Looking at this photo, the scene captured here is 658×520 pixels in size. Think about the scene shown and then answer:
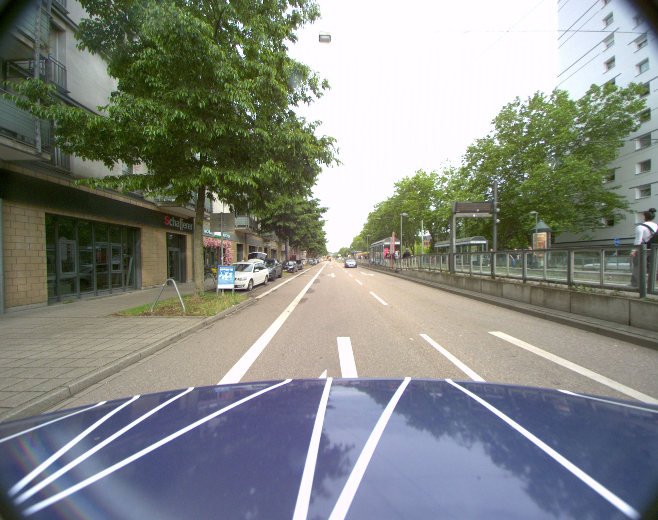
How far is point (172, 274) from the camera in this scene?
15.1 meters

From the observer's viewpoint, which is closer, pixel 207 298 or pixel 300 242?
pixel 207 298

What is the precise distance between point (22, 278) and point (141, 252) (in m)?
4.36

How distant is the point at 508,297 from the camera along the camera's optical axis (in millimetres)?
6831

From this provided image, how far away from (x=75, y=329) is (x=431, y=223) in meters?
51.5

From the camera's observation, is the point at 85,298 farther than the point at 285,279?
No

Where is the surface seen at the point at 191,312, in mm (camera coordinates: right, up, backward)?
(-4211, -1527, -7013)

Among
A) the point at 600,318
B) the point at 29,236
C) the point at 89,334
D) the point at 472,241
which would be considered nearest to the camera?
the point at 600,318

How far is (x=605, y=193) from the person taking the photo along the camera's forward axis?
2732 centimetres

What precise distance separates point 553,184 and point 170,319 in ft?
131

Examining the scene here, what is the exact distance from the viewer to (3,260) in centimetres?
636

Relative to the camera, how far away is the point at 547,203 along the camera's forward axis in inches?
1004

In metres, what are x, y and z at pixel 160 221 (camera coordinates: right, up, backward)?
(-8.69, 2.12, -11.83)

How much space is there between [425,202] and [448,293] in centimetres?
3569

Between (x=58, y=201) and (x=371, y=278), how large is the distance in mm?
15826

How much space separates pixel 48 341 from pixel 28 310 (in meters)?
3.90

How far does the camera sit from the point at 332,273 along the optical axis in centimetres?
2536

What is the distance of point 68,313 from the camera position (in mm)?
6968

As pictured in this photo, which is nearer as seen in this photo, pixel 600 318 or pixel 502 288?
pixel 600 318

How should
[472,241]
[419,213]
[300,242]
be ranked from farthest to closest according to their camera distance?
[419,213] → [300,242] → [472,241]

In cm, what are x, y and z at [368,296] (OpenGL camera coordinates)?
(164, -146, -982)

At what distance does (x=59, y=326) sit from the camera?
18.6ft

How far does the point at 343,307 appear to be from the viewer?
794 cm
